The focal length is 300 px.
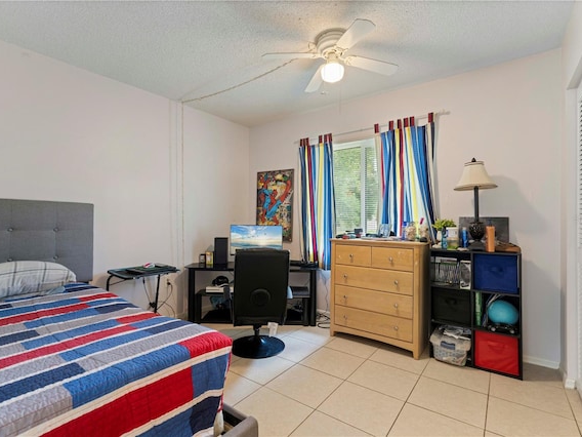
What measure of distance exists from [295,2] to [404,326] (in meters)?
2.62

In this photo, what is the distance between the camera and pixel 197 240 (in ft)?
12.3

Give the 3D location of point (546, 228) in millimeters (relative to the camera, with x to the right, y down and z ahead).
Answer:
(2052, 78, 2465)

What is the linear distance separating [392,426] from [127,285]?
264cm

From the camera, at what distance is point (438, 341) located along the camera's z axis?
256 cm

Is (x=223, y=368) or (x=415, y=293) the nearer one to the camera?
(x=223, y=368)

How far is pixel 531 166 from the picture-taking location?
2527 millimetres

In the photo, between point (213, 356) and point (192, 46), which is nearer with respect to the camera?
point (213, 356)

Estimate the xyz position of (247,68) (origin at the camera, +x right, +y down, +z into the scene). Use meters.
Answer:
(-0.40, -1.38, 2.74)

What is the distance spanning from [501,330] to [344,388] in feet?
4.30

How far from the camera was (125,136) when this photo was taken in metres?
3.02

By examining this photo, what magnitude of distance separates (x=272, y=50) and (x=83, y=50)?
1538 millimetres

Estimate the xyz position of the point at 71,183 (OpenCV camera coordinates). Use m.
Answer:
(-1.97, -0.32, 2.62)

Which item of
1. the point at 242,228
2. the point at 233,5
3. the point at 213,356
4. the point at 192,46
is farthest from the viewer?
the point at 242,228

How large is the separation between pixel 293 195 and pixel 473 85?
2220mm

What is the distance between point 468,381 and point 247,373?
1.66m

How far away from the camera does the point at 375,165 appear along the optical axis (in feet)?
11.2

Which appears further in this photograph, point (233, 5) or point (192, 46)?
point (192, 46)

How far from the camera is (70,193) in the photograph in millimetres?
2618

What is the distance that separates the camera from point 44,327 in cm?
145

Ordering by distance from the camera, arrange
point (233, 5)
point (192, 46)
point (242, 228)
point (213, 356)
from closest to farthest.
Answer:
point (213, 356), point (233, 5), point (192, 46), point (242, 228)

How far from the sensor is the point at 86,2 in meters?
1.87

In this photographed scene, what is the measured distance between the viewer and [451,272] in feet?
8.61
